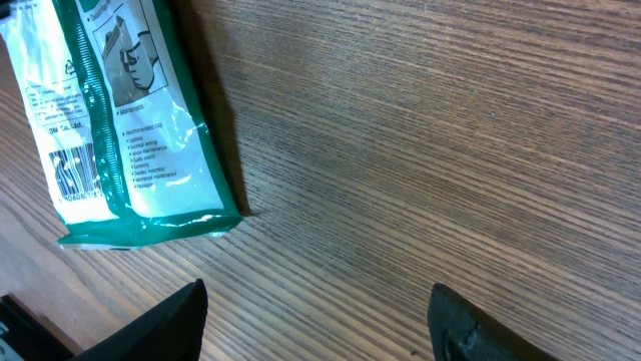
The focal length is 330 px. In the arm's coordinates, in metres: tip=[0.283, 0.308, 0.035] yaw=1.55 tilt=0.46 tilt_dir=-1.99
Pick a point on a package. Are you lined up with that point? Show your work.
Package: pixel (138, 190)
Spot straight below the gripper: (364, 237)
Error right in the picture ≈ -0.122 m
Error up in the picture ≈ 0.007 m
Picture right, in the arm's axes = (cos(yaw), sin(yaw)) = (cos(1.55), sin(1.55)) = (0.021, 1.000)
Picture up, in the arm's axes = (-sin(yaw), cos(yaw)) = (-1.000, 0.021)
Move = error right · picture right + error up · picture up = -0.122 · (0.021, 1.000) + 0.007 · (-1.000, 0.021) = (-0.010, -0.122) m
Target = tip + move = (0.283, 0.308) + (-0.010, -0.122) = (0.273, 0.186) m
Length of the move = √((-0.010)² + (-0.122)²) = 0.122 m
Lined up (within 0.02 m)? 0.122 ≥ 0.02, so no
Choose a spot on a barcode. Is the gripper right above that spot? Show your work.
Barcode: pixel (74, 159)
Spot straight below the gripper: (364, 237)
Error right in the picture ≈ -0.171 m
Error up in the picture ≈ 0.020 m
Picture right, in the arm's axes = (cos(yaw), sin(yaw)) = (cos(1.55), sin(1.55)) = (0.021, 1.000)
Picture up, in the arm's axes = (-sin(yaw), cos(yaw)) = (-1.000, 0.021)
Move = error right · picture right + error up · picture up = -0.171 · (0.021, 1.000) + 0.020 · (-1.000, 0.021) = (-0.024, -0.171) m
Target = tip + move = (0.283, 0.308) + (-0.024, -0.171) = (0.259, 0.137) m
Length of the move = √((-0.024)² + (-0.171)²) = 0.173 m
Lined up (within 0.02 m)? 0.173 ≥ 0.02, so no
